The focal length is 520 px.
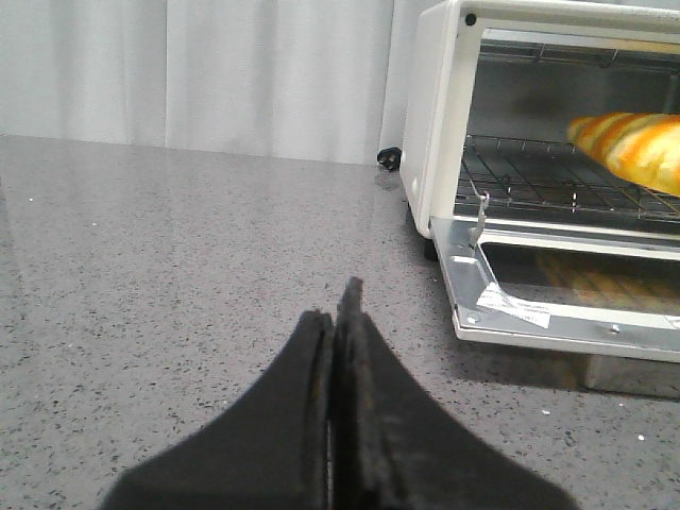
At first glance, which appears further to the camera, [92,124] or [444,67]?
[92,124]

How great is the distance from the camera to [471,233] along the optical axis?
38.6 cm

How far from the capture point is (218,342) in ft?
0.980

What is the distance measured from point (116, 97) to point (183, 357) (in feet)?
1.883

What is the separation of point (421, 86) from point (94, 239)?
1.011 ft

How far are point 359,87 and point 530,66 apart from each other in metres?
0.235

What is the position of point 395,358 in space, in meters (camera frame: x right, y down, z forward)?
(0.010, 0.024, 0.096)

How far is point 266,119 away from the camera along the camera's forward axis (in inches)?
29.63

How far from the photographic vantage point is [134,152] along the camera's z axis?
73.7 cm

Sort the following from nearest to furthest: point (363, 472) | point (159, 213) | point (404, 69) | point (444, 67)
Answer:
point (363, 472), point (444, 67), point (159, 213), point (404, 69)

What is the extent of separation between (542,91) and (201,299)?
46.4cm

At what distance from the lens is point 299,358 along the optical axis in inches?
3.80

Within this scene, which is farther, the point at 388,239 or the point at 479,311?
the point at 388,239

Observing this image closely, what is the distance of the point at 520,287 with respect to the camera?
15.56 inches

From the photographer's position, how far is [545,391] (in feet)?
0.917

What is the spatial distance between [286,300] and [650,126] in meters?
0.304

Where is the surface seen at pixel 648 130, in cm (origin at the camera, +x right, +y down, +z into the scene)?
(23.3, -7.7, 39.8)

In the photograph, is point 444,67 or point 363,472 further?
point 444,67

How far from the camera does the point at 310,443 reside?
0.070m

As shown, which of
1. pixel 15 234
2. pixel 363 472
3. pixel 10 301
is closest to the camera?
pixel 363 472

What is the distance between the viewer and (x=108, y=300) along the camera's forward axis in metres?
0.336

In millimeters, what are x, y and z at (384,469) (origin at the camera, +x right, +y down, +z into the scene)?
(5, 29, 64)

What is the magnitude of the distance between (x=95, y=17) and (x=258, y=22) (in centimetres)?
21.8
